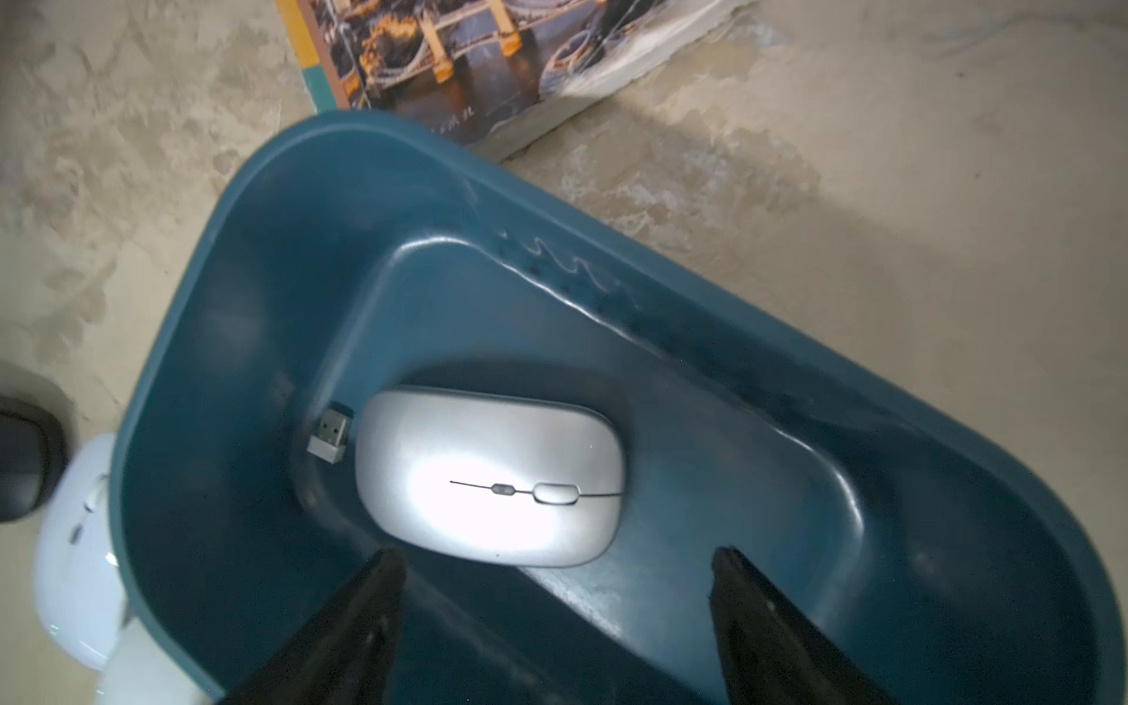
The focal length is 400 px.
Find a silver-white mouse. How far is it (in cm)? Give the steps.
Position in the image: (487, 478)
Edges: (356, 463), (621, 494)
Size in the image = √((621 - 356)² + (494 - 463)²) = 267 px
Real size ≈ 10.5 cm
Depth = focal length · real size / size in the image = 400 · 10.5 / 267 = 15.7 cm
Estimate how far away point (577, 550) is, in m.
0.147
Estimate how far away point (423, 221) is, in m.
0.165
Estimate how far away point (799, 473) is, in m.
0.146
